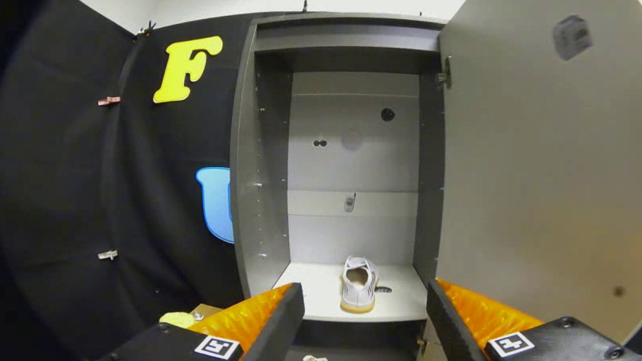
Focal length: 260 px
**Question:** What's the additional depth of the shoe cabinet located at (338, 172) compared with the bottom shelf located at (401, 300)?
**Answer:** 19.5 cm

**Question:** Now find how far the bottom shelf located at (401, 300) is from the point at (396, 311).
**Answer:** 4.3 cm

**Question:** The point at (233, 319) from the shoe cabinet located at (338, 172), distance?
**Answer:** 58.6 cm

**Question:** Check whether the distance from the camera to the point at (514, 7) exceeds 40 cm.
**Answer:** nope

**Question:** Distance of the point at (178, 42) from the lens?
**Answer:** 75.8 cm

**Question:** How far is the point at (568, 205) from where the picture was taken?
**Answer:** 13.4 cm

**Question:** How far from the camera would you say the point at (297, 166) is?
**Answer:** 69.4 cm

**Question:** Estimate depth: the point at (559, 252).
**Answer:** 13.7 cm

